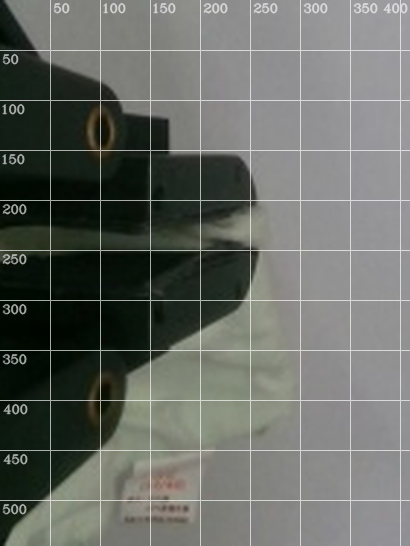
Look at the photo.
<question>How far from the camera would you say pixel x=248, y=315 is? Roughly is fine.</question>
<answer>6 inches.</answer>
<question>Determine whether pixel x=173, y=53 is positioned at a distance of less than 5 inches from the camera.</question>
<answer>No.</answer>
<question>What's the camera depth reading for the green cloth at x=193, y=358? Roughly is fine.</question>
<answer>6 inches.</answer>
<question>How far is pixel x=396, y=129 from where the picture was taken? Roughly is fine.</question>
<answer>10 inches.</answer>
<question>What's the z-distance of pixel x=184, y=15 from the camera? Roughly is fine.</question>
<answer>7 inches.</answer>
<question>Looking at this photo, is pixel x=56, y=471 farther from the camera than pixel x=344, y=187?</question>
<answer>No.</answer>
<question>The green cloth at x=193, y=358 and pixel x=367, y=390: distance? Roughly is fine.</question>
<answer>6 inches.</answer>
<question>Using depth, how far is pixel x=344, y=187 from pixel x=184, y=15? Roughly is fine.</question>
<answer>4 inches.</answer>
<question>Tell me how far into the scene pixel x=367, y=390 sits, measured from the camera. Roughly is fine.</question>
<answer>11 inches.</answer>
